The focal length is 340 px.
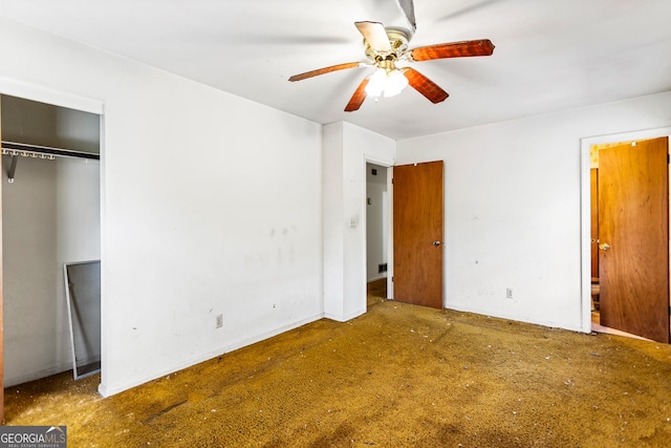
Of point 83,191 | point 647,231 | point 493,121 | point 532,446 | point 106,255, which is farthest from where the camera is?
point 493,121

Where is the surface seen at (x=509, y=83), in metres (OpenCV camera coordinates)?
(1.46, -1.18, 2.84)

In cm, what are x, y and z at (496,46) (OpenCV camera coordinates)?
(106, -116, 222)

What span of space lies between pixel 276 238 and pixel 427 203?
7.08 ft

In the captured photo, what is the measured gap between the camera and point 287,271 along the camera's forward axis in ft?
12.0

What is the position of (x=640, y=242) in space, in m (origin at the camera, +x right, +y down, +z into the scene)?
(3.00, 0.19, 3.32)

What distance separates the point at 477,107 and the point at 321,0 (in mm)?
2291

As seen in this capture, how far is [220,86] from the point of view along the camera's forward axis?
2898mm

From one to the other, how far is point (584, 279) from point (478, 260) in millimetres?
1083

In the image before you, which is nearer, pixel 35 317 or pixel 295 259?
pixel 35 317

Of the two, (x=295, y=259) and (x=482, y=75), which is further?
(x=295, y=259)

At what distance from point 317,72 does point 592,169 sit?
15.7ft

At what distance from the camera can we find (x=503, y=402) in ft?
7.36

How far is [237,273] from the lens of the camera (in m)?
3.16

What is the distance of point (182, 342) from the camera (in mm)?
2744

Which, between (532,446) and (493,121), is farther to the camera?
(493,121)

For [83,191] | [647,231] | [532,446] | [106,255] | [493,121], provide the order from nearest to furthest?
[532,446]
[106,255]
[83,191]
[647,231]
[493,121]

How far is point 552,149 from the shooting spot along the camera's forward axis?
368cm

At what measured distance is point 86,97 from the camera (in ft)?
7.28

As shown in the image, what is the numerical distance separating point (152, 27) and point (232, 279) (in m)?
2.01

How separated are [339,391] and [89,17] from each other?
279 centimetres

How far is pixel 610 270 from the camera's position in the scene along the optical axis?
11.5ft

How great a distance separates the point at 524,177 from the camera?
3.88 metres
